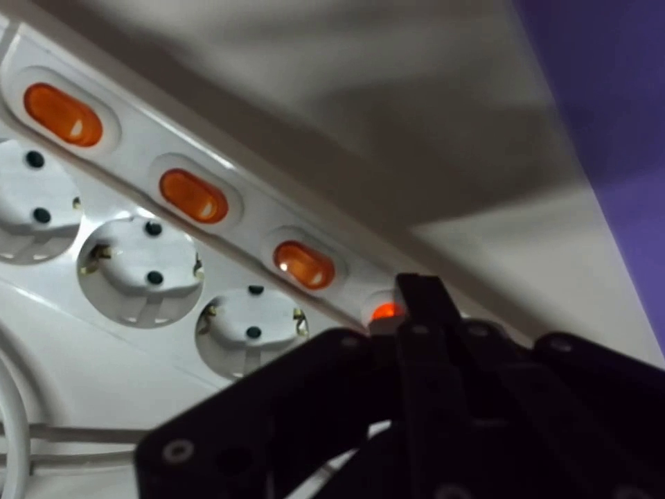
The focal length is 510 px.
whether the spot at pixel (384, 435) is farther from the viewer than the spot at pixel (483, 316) no
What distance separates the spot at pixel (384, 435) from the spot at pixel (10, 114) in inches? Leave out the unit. 5.3
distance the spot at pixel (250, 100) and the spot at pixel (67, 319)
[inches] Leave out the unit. 4.6
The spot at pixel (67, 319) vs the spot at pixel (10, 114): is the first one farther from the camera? yes
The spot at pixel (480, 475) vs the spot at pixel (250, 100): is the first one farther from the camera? no
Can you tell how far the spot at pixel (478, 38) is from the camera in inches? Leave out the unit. 7.2
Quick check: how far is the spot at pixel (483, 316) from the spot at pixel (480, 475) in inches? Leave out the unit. 5.6
